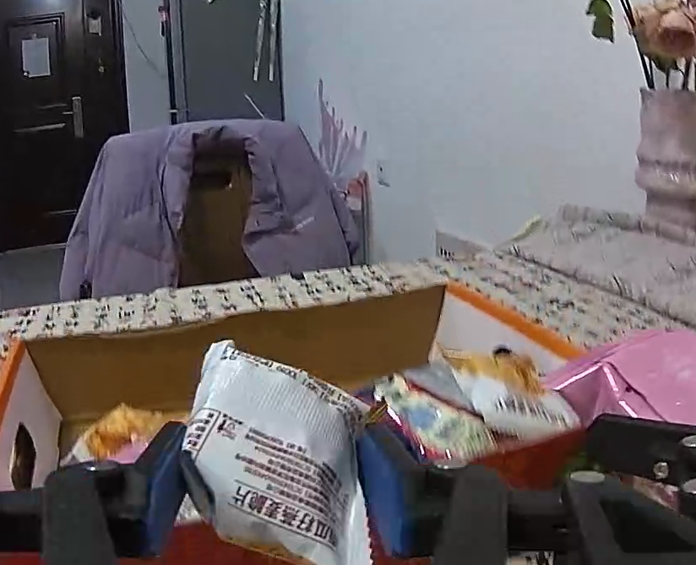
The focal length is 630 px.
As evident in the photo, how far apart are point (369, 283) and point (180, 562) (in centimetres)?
55.3

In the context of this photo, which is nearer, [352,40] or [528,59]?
[528,59]

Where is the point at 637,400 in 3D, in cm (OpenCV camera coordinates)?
(9.7, 3.9, 19.3)

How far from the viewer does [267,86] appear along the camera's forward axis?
10.184 ft

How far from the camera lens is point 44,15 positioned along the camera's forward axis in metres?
4.02

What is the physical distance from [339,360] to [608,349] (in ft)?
0.91

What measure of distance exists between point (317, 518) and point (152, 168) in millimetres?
1197

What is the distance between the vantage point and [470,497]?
0.306 ft

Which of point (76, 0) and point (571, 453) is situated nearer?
point (571, 453)

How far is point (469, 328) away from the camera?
18.18 inches

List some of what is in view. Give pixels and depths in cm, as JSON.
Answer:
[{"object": "open orange cardboard box", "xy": [4, 414], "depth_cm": 29.6}, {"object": "white snack packet", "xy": [274, 456], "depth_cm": 14.1}, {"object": "purple jacket", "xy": [147, 206], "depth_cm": 121.5}, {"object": "pink packet", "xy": [655, 388], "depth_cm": 19.5}]

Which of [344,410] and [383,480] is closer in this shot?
[383,480]

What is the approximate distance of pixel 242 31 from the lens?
298.4 centimetres

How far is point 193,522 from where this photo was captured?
214 millimetres

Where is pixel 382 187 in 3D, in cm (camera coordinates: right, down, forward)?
(11.8, -32.3, 213.5)

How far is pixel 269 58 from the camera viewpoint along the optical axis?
3.06 meters

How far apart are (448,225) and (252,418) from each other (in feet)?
5.37

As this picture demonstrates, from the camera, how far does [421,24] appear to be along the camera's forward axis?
171.3 cm
